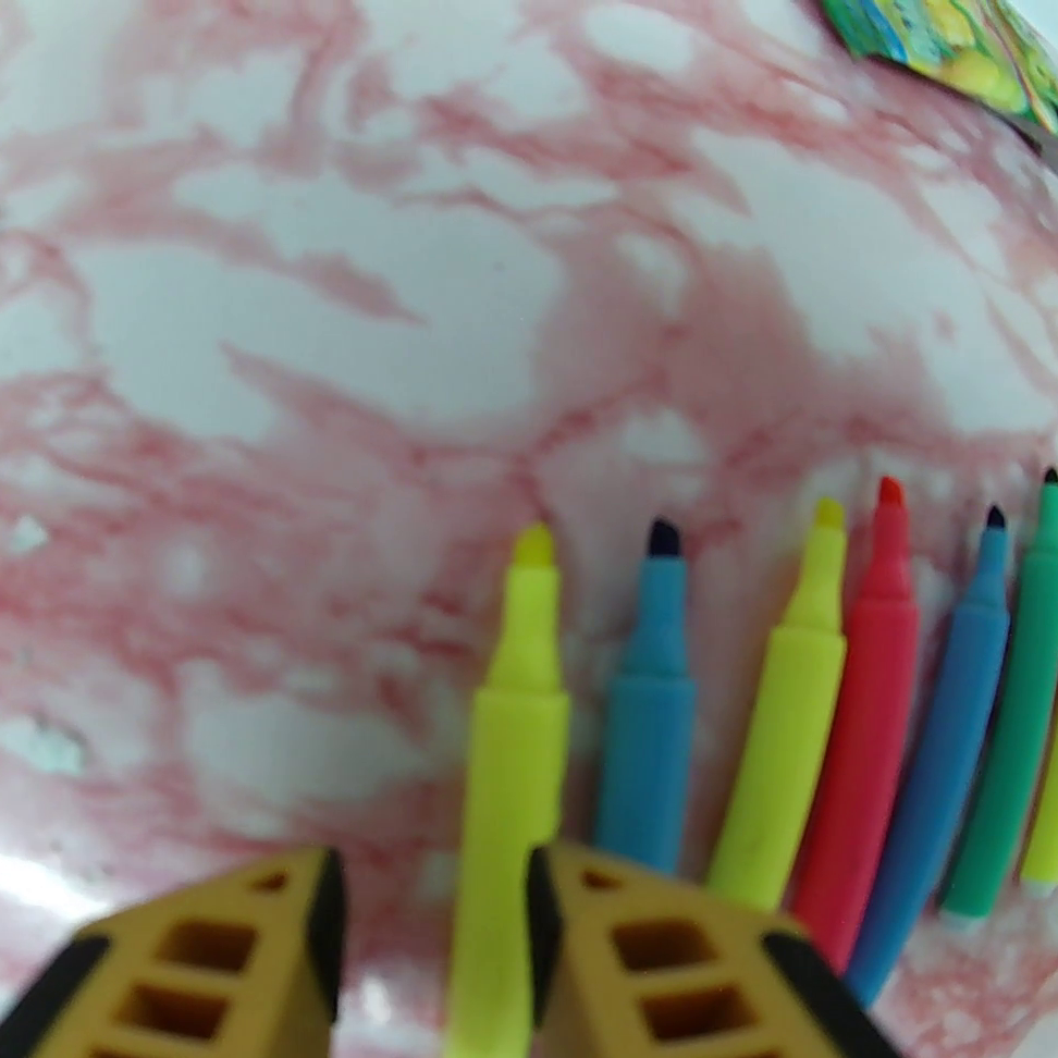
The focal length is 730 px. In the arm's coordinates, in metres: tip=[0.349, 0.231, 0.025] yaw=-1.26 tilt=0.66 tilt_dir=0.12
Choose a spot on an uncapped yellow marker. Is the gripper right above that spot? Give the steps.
Uncapped yellow marker: at (519, 698)
Going straight down, the gripper lands at: (429, 844)
Gap right in the image ≈ 0.012 m
Gap up in the image ≈ 0.027 m
Image right, in the arm's axes = (cos(yaw), sin(yaw)) = (cos(-1.26), sin(-1.26)) = (0.306, -0.952)
Image up, in the arm's axes = (-sin(yaw), cos(yaw)) = (0.952, 0.306)
Move = gap right · image right + gap up · image up = 0.012 · (0.306, -0.952) + 0.027 · (0.952, 0.306) = (0.029, -0.003) m
New position = tip + move = (0.349, 0.231) + (0.029, -0.003) = (0.378, 0.228) m
Distance to move = √(0.029² + (-0.003)²) = 0.029 m
Lined up (within 0.02 m)? 0.029 ≥ 0.02, so no
